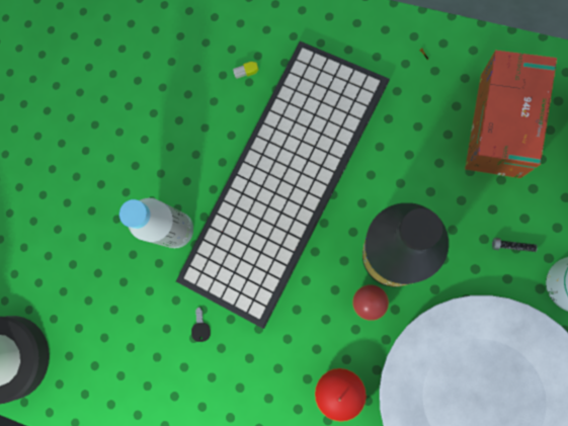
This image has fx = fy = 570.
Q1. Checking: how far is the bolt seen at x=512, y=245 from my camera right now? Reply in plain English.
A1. About 698mm from the camera.

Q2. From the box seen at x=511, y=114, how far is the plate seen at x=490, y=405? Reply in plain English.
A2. They're about 338mm apart.

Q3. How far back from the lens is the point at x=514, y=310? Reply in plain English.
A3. Estimated at 679mm.

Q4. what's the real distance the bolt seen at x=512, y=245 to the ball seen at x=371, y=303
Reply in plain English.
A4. I get 186mm.

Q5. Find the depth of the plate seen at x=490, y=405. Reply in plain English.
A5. About 682mm from the camera.

